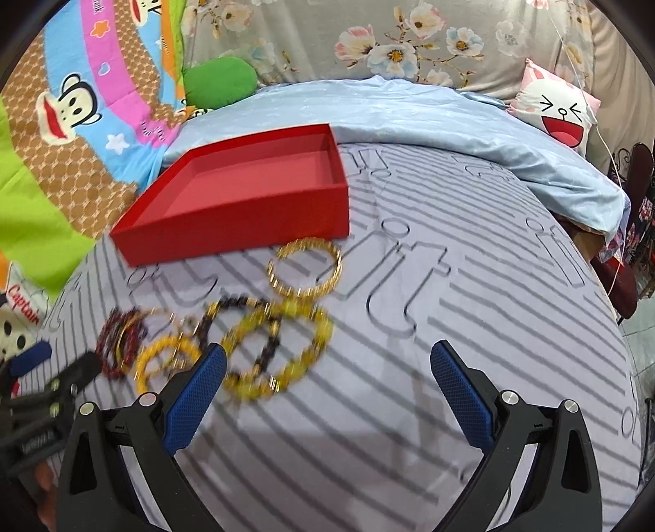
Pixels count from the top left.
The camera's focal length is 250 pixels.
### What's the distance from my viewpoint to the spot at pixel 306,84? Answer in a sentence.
Its depth is about 0.843 m.

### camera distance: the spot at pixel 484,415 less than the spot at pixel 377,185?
yes

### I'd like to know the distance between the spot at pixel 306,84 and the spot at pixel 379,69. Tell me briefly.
Straight line: 0.329 m.

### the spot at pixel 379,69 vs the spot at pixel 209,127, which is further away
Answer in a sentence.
The spot at pixel 379,69 is further.

